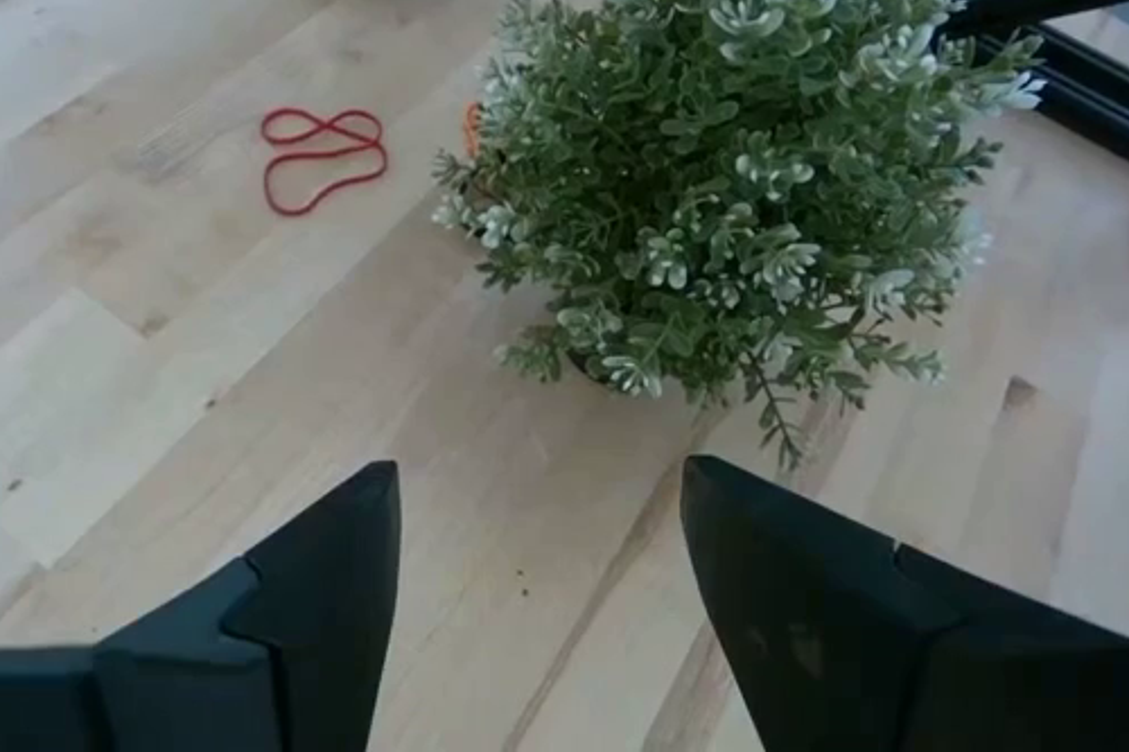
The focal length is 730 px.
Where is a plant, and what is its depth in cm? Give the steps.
Location: (734, 154)
Opposite edges: (484, 93), (968, 240)
Size in pixels = √((968 - 484)² + (240 - 93)²) = 506 px
Actual size ≈ 14.7 cm
Distance = focal length · actual size / size in pixels = 730 · 14.7 / 506 = 21.2 cm
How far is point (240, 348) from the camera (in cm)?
34.4
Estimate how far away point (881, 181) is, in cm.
20.0
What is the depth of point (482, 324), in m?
0.372
